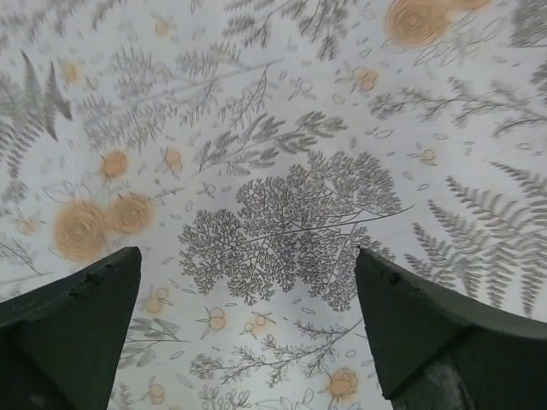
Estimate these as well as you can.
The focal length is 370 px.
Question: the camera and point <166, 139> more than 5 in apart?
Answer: yes

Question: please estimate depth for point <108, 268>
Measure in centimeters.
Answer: approx. 11.3 cm

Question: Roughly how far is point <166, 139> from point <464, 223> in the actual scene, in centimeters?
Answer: approx. 21.2 cm

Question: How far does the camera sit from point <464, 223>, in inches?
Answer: approx. 9.7 in

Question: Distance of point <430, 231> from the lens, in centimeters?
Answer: approx. 24.7 cm

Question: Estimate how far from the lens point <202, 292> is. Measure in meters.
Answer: approx. 0.255 m

